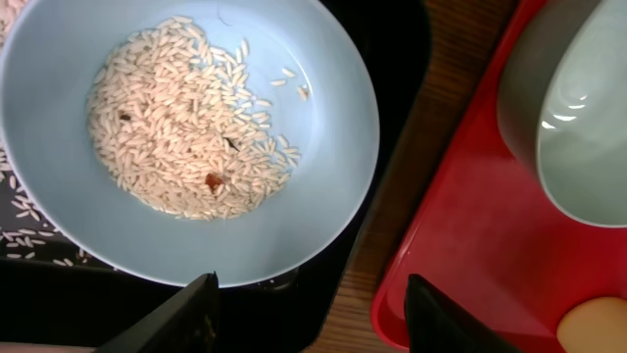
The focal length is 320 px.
Which object has the larger distance to the gripper's fingertips, the red serving tray seen at (x=519, y=263) or the round pale blue bowl seen at (x=167, y=249)? -> The red serving tray.
Would the black tray seen at (x=72, y=305) need to move right to be level horizontally with the gripper, the gripper staying put? Write 1 for yes and 0 for no. -> 1
From the black tray seen at (x=72, y=305), is the round pale blue bowl seen at (x=167, y=249) down or up in the frame? -> Up.
If we drive the gripper forward 7 cm, do the fingertips go past the point where they'd be even with the black tray seen at (x=72, y=305)? Write 1 for yes and 0 for no. -> 1
